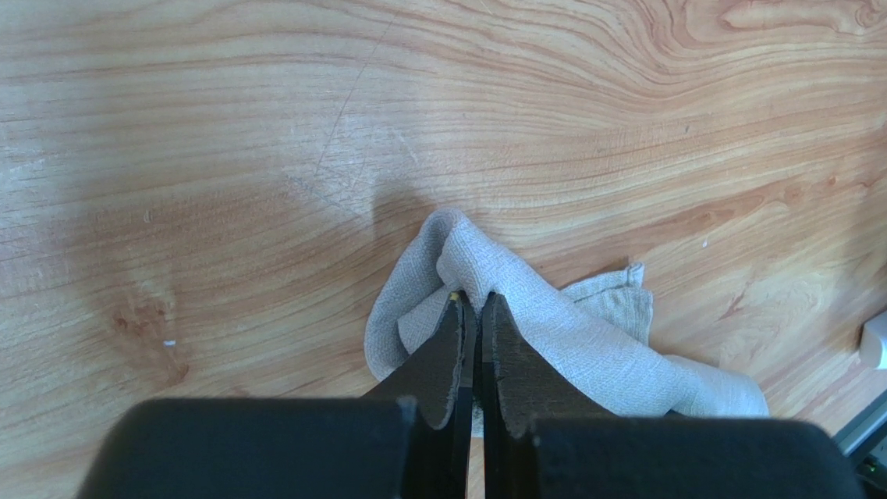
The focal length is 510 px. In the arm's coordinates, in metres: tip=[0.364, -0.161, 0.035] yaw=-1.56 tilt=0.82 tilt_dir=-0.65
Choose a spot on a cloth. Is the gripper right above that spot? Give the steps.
Cloth: pixel (640, 383)
Spot straight below the gripper: (436, 280)
Offset right in the image ≈ 0.071 m
Offset up in the image ≈ -0.045 m
Image right, in the arm's axes = (cos(yaw), sin(yaw)) = (cos(-1.56), sin(-1.56)) = (0.011, -1.000)
Image up, in the arm's axes = (-sin(yaw), cos(yaw)) = (1.000, 0.011)
Move = offset right × image right + offset up × image up = 0.071 × (0.011, -1.000) + (-0.045) × (1.000, 0.011) = (-0.044, -0.071) m
New position = tip + move = (0.364, -0.161) + (-0.044, -0.071) = (0.320, -0.232) m
Length of the move = √((-0.044)² + (-0.071)²) = 0.084 m
Lined up (within 0.02 m)? 0.084 ≥ 0.02, so no
